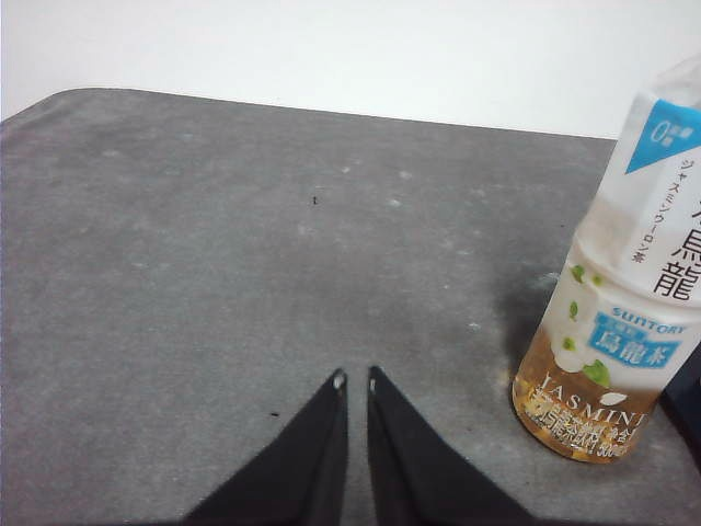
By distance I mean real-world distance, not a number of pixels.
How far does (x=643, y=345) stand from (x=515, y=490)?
90 mm

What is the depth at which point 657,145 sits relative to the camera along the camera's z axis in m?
0.172

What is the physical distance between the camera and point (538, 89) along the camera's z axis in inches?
26.95

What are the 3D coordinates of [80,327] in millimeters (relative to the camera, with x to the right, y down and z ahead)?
(-163, 37, 294)

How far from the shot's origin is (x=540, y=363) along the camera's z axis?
0.789ft

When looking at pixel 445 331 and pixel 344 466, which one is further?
pixel 445 331

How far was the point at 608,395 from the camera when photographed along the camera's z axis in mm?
224

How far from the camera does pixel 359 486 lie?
0.228 metres

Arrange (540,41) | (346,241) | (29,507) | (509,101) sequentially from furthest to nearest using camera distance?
(509,101)
(540,41)
(346,241)
(29,507)

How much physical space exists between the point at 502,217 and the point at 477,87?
28.6 centimetres

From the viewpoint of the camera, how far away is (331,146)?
58.4 centimetres

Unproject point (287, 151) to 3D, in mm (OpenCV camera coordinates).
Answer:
(-79, -126, 556)

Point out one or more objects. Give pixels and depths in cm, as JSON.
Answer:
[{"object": "jasmine tea bottle", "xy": [624, 297], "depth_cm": 19.8}]

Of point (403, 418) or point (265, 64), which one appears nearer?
point (403, 418)

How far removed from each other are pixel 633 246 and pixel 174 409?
222 millimetres

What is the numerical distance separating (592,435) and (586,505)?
0.103 feet

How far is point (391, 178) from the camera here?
1.722ft

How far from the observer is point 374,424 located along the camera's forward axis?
0.344 ft
